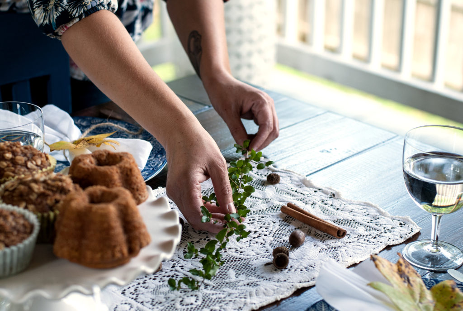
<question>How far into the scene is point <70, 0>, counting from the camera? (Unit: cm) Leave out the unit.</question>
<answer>104.9</answer>
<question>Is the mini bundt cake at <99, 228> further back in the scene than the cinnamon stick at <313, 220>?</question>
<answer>No.</answer>
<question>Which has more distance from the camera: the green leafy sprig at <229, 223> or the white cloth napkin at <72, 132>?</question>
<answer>white cloth napkin</answer>
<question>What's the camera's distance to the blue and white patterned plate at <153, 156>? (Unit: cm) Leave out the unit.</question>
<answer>112.4</answer>
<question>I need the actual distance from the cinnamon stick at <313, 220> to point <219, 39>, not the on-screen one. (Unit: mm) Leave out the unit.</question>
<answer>483</answer>
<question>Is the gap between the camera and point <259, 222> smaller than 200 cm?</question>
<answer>Yes.</answer>
